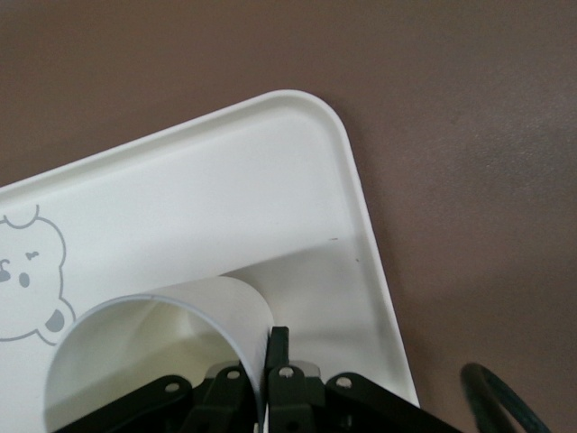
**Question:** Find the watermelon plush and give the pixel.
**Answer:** I can't see the watermelon plush here.

**Question:** At which pixel can you see the cup, and how far away, in cm?
**Answer:** (158, 347), 18.1 cm

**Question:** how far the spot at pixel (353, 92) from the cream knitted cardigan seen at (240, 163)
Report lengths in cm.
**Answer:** The camera can't see the cream knitted cardigan from here.

